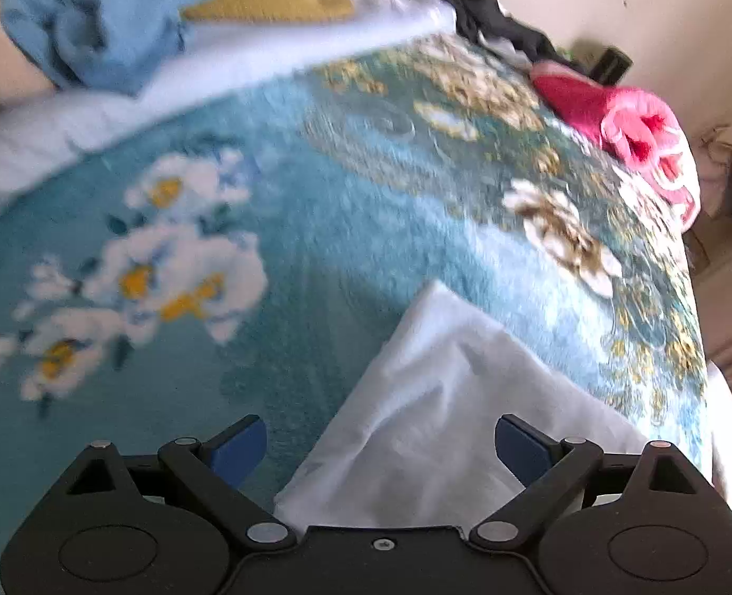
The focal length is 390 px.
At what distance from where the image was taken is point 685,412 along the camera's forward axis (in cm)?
29.8

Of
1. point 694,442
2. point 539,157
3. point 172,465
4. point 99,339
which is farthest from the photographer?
point 539,157

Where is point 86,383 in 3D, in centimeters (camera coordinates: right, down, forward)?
(-14.3, 4.0, 15.9)

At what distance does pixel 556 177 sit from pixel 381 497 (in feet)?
1.542

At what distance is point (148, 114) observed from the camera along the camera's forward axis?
0.254m

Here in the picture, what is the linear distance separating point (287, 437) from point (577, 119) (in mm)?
780

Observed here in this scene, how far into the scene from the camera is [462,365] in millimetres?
193

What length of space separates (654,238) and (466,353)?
55.1cm

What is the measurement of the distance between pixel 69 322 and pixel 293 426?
13.9 cm

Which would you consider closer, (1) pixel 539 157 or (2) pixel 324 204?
(2) pixel 324 204

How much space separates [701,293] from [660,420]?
1349 millimetres

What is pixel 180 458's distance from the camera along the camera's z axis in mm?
80

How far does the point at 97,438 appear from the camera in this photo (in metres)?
0.147

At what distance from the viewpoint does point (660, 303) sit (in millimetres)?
397

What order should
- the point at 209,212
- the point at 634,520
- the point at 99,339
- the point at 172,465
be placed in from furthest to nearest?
the point at 209,212
the point at 99,339
the point at 172,465
the point at 634,520

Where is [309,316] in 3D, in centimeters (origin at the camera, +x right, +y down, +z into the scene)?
(-3.2, 1.1, 22.6)

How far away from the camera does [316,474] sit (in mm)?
157

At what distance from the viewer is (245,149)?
0.291 metres

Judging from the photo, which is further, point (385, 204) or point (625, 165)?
point (625, 165)

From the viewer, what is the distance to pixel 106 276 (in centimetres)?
19.5

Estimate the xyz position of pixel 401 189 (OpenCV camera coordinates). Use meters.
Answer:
(0.029, -0.091, 0.322)

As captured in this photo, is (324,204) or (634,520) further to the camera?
(324,204)

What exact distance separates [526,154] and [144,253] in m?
0.465
